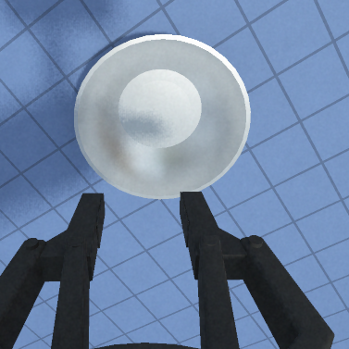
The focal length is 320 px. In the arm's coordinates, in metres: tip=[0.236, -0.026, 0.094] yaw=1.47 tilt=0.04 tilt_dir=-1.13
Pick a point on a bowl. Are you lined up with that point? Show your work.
Bowl: at (162, 116)
Where the gripper would land: (145, 105)
Error right in the image ≈ 0.014 m
Error up in the image ≈ -0.009 m
Image right, in the arm's axes = (cos(yaw), sin(yaw)) = (cos(1.47), sin(1.47)) = (0.101, 0.995)
Image up, in the arm's axes = (-sin(yaw), cos(yaw)) = (-0.995, 0.101)
Move = error right × image right + error up × image up = 0.014 × (0.101, 0.995) + (-0.009) × (-0.995, 0.101) = (0.010, 0.013) m
New position = tip + move = (0.236, -0.026) + (0.010, 0.013) = (0.246, -0.013) m
Distance to move = √(0.010² + 0.013²) = 0.016 m
Lined up (within 0.02 m)? 0.016 < 0.02, so yes
